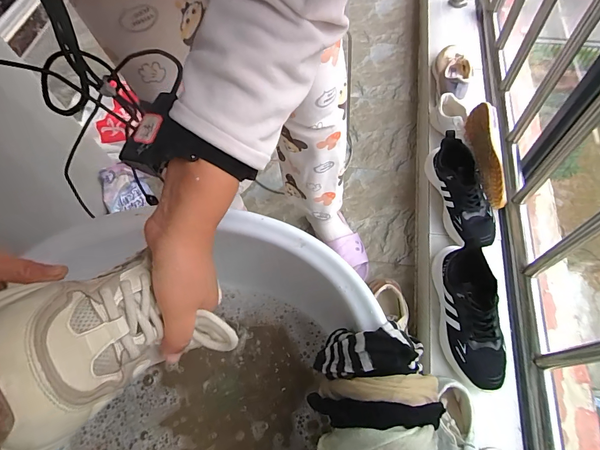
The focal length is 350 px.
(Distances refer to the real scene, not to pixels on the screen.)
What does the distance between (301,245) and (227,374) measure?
0.265 metres

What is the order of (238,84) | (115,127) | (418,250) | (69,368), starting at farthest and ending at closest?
1. (115,127)
2. (418,250)
3. (238,84)
4. (69,368)

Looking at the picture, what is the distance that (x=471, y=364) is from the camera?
1.965ft

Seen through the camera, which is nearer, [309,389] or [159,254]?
[159,254]

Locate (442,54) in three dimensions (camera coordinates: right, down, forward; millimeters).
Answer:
(428, -510, 1002)

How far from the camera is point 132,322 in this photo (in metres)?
0.265

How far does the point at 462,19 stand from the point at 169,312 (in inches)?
51.53

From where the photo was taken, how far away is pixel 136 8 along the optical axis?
447 millimetres

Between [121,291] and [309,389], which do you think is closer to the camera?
[121,291]

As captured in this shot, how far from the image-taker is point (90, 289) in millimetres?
258

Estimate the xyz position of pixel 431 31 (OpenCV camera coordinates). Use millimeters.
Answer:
(437, -642, 1115)

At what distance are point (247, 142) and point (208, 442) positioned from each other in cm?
45.0

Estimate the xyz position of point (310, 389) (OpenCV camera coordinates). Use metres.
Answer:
(0.018, 0.250, 0.528)

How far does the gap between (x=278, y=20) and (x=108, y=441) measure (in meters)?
0.589

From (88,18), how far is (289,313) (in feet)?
1.614

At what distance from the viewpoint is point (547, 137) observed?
61.3cm

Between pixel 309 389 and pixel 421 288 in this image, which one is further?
pixel 421 288

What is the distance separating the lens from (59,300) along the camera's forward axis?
0.784 feet

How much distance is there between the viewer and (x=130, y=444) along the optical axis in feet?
1.694

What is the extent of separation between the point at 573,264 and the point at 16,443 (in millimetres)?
955

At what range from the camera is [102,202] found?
0.936m

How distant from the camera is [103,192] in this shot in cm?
94.2

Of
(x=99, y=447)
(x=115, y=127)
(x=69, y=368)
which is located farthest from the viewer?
(x=115, y=127)
